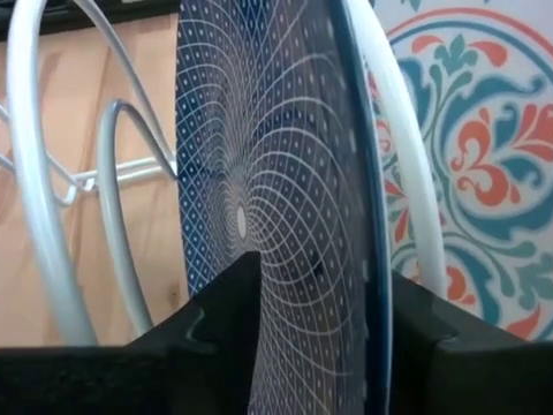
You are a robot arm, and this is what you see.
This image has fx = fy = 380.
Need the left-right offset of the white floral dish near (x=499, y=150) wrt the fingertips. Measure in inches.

Just about 2 inches to the right.

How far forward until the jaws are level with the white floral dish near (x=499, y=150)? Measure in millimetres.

Still 13 millimetres.

